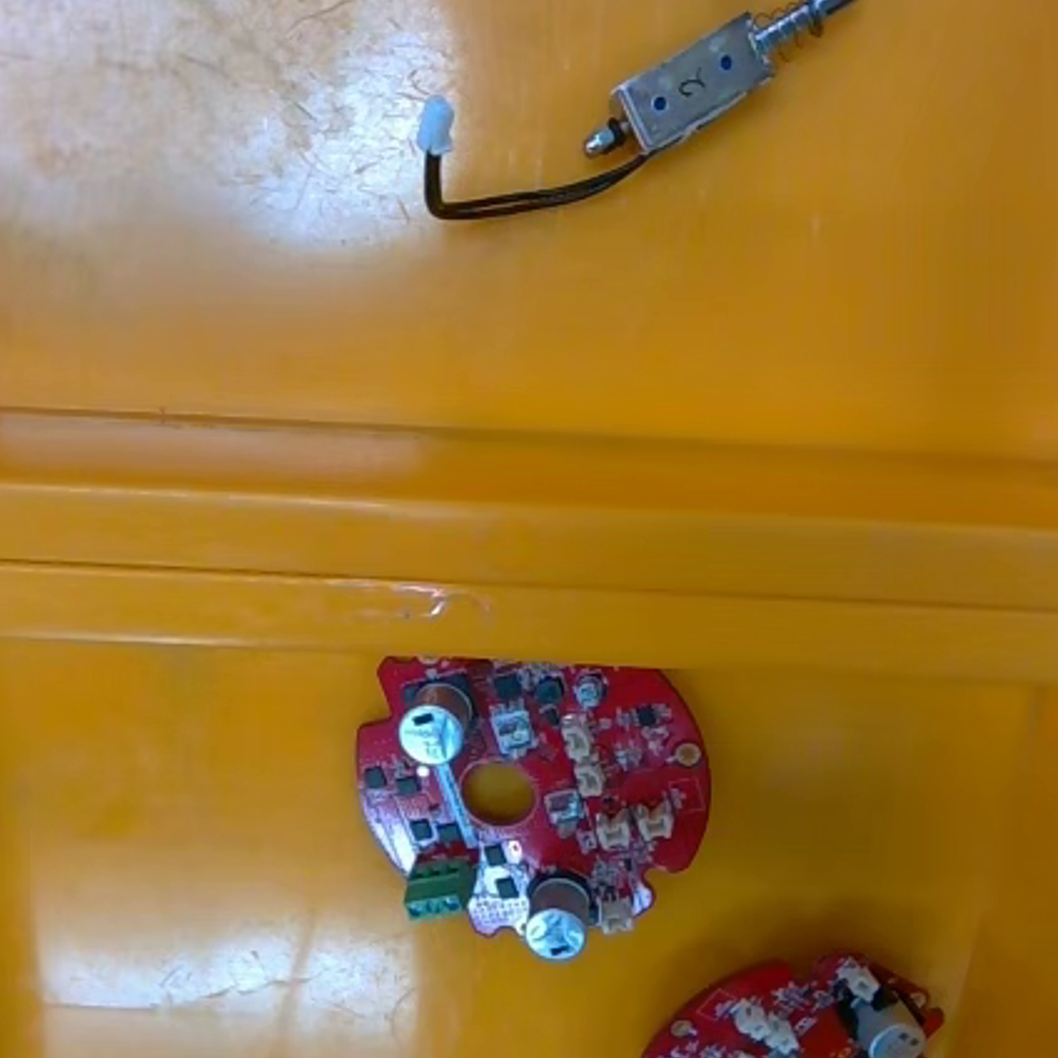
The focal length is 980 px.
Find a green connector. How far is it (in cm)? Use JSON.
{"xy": [432, 887], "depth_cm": 25.7}
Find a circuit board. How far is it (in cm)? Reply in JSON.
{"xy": [610, 777], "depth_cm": 24.8}
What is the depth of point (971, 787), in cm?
26.2
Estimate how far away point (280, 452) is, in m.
0.208
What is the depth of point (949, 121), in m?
0.211
